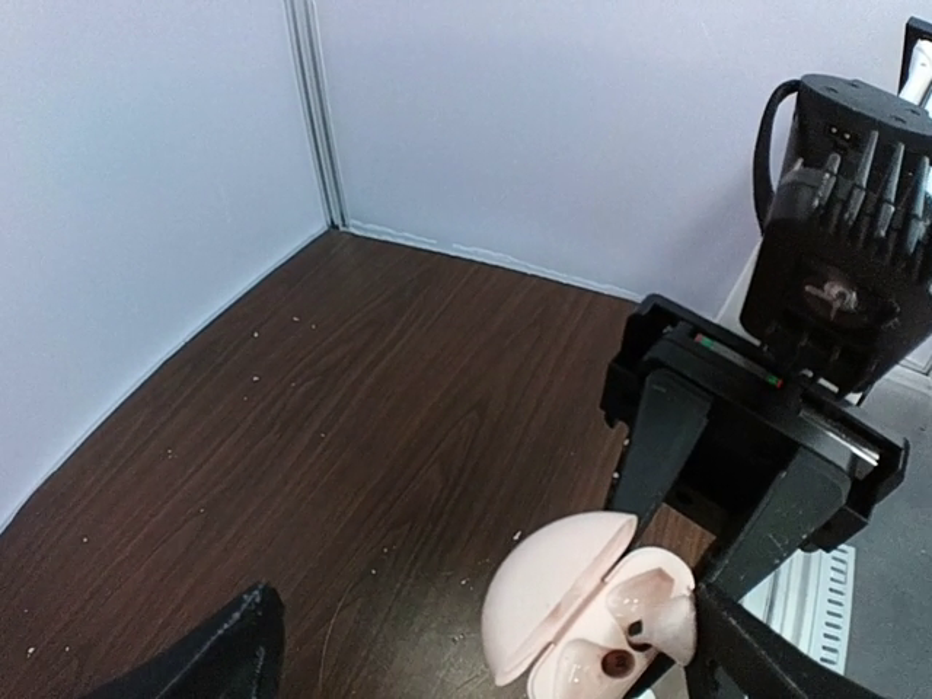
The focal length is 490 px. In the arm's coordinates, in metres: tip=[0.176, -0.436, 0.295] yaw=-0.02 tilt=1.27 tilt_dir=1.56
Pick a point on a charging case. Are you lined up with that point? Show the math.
Charging case: pixel (564, 597)
Where the gripper would land if lowered straight down: (483, 618)
Gap right in the picture ≈ 0.017 m
Gap up in the picture ≈ 0.003 m
Picture right, in the arm's axes = (cos(yaw), sin(yaw)) = (cos(-0.02), sin(-0.02)) = (1.000, -0.020)
Picture up, in the arm's axes = (-sin(yaw), cos(yaw)) = (0.020, 1.000)
Move = gap right · picture right + gap up · picture up = 0.017 · (1.000, -0.020) + 0.003 · (0.020, 1.000) = (0.017, 0.003) m
Target = tip + move = (0.176, -0.436) + (0.017, 0.003) = (0.193, -0.433) m
Length of the move = √(0.017² + 0.003²) = 0.017 m
Lined up (within 0.02 m)? 0.017 < 0.02, so yes
